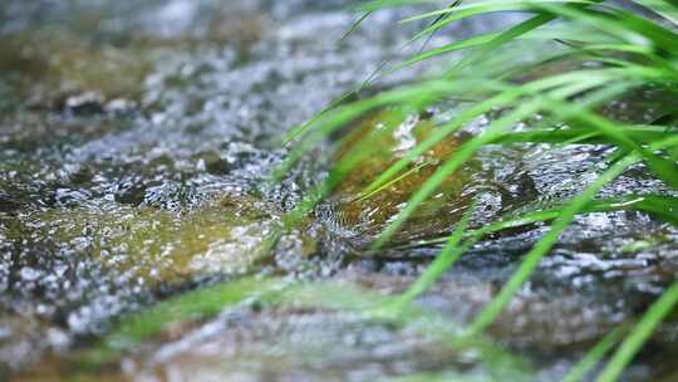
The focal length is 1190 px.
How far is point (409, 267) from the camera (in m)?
1.160
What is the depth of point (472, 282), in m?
1.126
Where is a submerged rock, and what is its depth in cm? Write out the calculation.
Pixel: (396, 195)
Edge pixels: (320, 210), (476, 163)
Apparent size = √((476 - 320)² + (210 - 163)²) = 163 px
Real size ≈ 18.0 cm
Depth = focal length × real size / apparent size = 1190 × 18.0 / 163 = 131.4 cm
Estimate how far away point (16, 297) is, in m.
1.156
